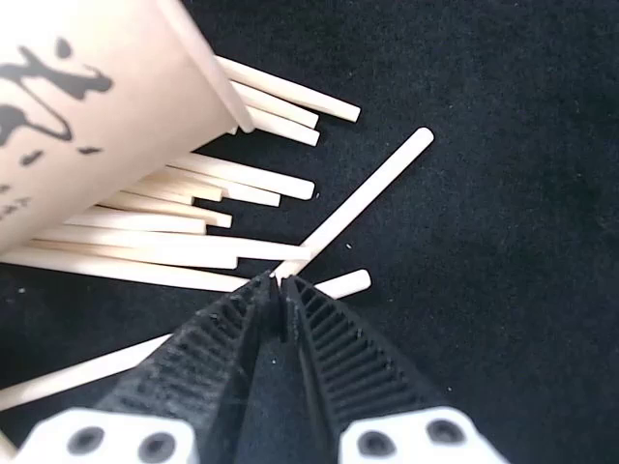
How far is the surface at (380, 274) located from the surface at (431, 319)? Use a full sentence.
The surface at (431, 319) lies at a distance from the surface at (380, 274) of about 2.1 cm.
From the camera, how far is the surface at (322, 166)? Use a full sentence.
The distance between the lens and the surface at (322, 166) is 14.0 cm.
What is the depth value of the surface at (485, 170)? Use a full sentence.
The surface at (485, 170) sits 14.1 cm from the camera.
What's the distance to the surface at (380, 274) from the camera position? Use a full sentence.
Seen from the camera, the surface at (380, 274) lies at a depth of 13.8 cm.
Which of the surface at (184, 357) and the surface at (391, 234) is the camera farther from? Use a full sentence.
Between the surface at (184, 357) and the surface at (391, 234), the one lying at greater depth is the surface at (391, 234).
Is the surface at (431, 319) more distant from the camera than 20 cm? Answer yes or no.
No.
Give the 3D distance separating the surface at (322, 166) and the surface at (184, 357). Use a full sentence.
Going straight from the surface at (322, 166) to the surface at (184, 357) covers 7.3 cm.
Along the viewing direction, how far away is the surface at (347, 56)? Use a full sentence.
Measured from the camera, the surface at (347, 56) is 14.2 cm away.
